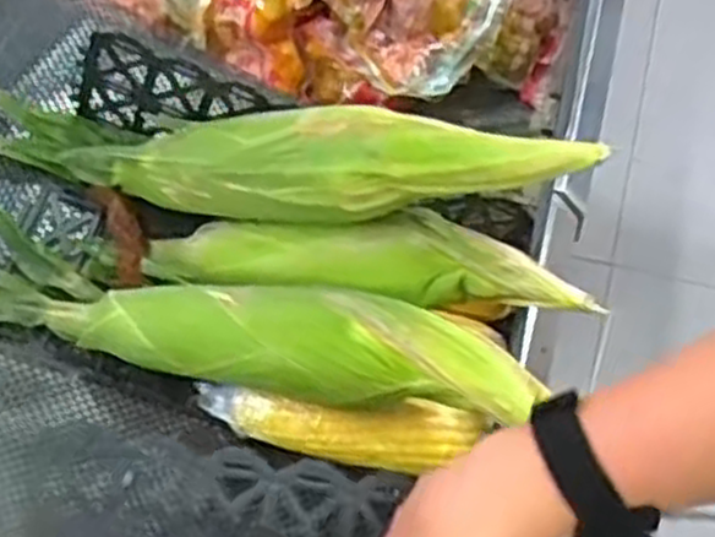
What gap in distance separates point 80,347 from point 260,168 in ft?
0.63

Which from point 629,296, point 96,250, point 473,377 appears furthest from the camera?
point 629,296

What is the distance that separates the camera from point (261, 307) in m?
0.67

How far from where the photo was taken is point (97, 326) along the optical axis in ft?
2.29

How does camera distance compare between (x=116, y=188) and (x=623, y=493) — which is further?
(x=116, y=188)

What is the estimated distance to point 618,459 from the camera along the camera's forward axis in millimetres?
412

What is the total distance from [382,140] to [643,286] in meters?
1.19

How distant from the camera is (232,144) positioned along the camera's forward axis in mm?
693

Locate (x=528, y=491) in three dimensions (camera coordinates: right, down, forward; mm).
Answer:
(73, 95, 414)

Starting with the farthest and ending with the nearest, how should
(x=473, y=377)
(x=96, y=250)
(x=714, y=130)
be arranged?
(x=714, y=130), (x=96, y=250), (x=473, y=377)

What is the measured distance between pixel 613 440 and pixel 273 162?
34.0 centimetres

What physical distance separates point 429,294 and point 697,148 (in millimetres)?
1690

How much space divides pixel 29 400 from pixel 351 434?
0.23 metres

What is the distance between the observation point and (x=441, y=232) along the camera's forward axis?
706 millimetres

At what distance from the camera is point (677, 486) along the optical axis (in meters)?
0.41

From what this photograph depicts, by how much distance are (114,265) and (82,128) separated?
127 millimetres

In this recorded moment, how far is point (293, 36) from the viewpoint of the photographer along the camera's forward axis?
955mm

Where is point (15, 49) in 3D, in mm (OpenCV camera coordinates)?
(-282, -180, 801)

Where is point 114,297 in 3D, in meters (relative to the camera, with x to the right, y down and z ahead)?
(-0.173, 0.020, 0.691)

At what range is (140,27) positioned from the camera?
37.30 inches

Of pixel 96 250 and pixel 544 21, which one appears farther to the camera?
pixel 544 21

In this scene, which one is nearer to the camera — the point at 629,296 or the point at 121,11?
the point at 121,11

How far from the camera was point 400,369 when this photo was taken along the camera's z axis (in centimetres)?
64.4
